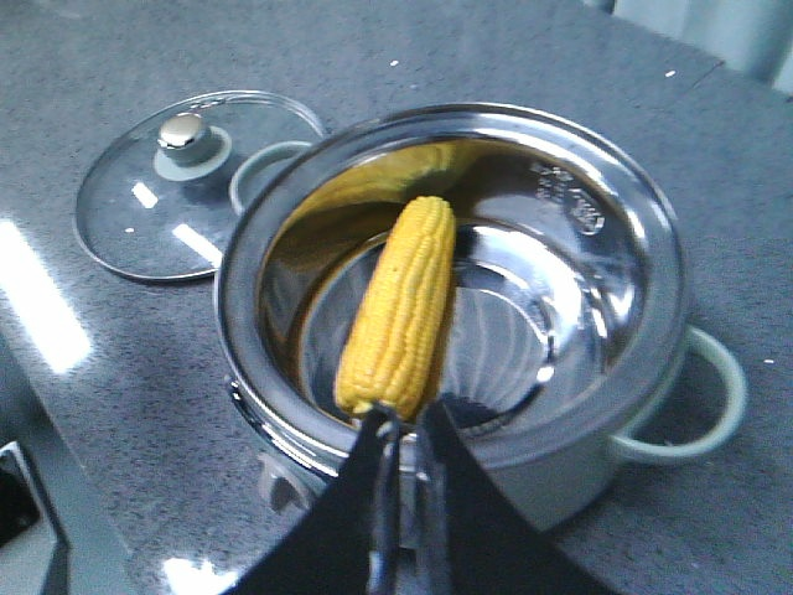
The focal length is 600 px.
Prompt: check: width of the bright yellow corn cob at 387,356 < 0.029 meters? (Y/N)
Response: N

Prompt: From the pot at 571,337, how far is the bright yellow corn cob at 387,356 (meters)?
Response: I get 0.128 meters.

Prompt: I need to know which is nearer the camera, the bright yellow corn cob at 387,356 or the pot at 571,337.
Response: Should be the bright yellow corn cob.

